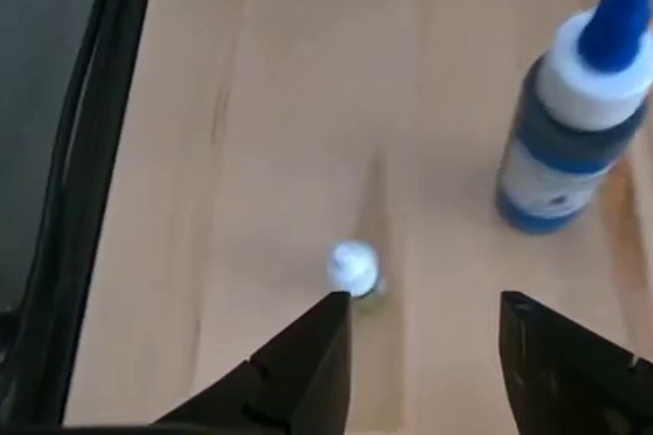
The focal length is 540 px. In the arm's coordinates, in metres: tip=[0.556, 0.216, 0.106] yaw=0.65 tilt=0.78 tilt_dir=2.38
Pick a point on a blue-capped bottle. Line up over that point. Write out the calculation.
Blue-capped bottle: pixel (577, 107)
Spot straight below the gripper: (450, 375)
Error right in the picture ≈ 0.038 m
Error up in the picture ≈ 0.055 m
Picture right, in the arm's axes = (cos(yaw), sin(yaw)) = (cos(0.65), sin(0.65)) = (0.796, 0.605)
Picture up, in the arm's axes = (-sin(yaw), cos(yaw)) = (-0.605, 0.796)
Move = error right × picture right + error up × picture up = 0.038 × (0.796, 0.605) + 0.055 × (-0.605, 0.796) = (-0.003, 0.067) m
New position = tip + move = (0.556, 0.216) + (-0.003, 0.067) = (0.553, 0.283) m
Length of the move = √((-0.003)² + 0.067²) = 0.067 m
Lined up before moving (within 0.02 m)? 0.067 ≥ 0.02, so no
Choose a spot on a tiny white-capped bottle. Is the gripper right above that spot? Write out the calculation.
Tiny white-capped bottle: pixel (357, 271)
Spot straight below the gripper: (450, 375)
Error right in the picture ≈ -0.027 m
Error up in the picture ≈ 0.028 m
Picture right, in the arm's axes = (cos(yaw), sin(yaw)) = (cos(0.65), sin(0.65)) = (0.796, 0.605)
Picture up, in the arm's axes = (-sin(yaw), cos(yaw)) = (-0.605, 0.796)
Move = error right × picture right + error up × picture up = -0.027 × (0.796, 0.605) + 0.028 × (-0.605, 0.796) = (-0.038, 0.006) m
New position = tip + move = (0.556, 0.216) + (-0.038, 0.006) = (0.518, 0.222) m
Length of the move = √((-0.038)² + 0.006²) = 0.038 m
Lined up (within 0.02 m)? 0.038 ≥ 0.02, so no
